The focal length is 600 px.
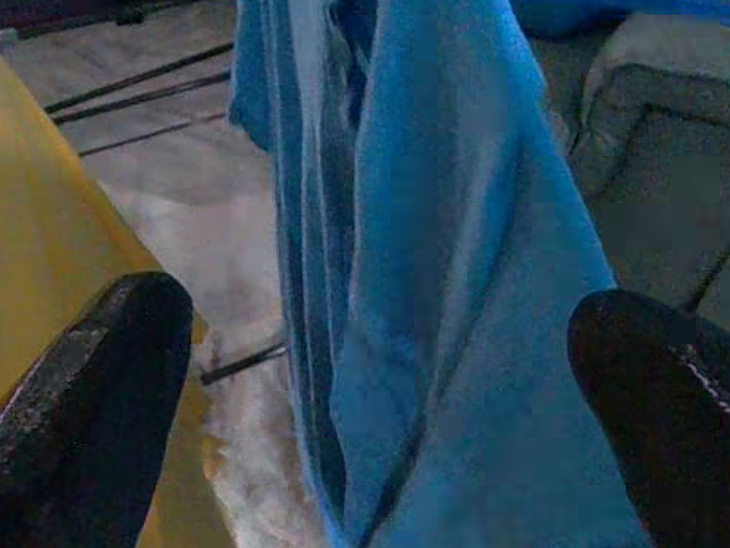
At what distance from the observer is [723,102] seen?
1.774ft

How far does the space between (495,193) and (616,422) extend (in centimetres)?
5.8

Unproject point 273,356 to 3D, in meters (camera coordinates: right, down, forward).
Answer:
(-0.147, 0.133, 0.965)

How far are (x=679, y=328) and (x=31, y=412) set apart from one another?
0.08m

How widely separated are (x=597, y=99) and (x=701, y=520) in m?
0.65

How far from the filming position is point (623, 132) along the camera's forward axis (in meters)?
0.66

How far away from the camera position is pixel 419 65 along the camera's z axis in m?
0.14

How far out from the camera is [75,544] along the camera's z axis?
0.06m

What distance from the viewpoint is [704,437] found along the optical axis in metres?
0.07

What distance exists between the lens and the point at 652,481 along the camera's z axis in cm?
8.0

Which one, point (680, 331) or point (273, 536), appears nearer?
point (680, 331)

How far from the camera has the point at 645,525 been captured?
82 millimetres

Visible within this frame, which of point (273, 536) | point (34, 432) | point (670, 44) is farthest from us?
point (273, 536)

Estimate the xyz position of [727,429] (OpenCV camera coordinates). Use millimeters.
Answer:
(40, 17, 67)

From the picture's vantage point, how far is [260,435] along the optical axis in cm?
88.6

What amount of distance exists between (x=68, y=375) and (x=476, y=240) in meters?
0.10

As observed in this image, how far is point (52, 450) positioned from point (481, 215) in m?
0.10

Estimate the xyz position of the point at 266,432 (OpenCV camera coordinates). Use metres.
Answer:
(-0.147, 0.236, 0.887)

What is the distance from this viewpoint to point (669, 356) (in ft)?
0.25

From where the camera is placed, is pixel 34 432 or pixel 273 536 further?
pixel 273 536

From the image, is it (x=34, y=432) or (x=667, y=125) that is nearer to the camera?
(x=34, y=432)

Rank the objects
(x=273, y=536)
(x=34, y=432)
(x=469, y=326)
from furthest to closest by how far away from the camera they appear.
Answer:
(x=273, y=536) → (x=469, y=326) → (x=34, y=432)
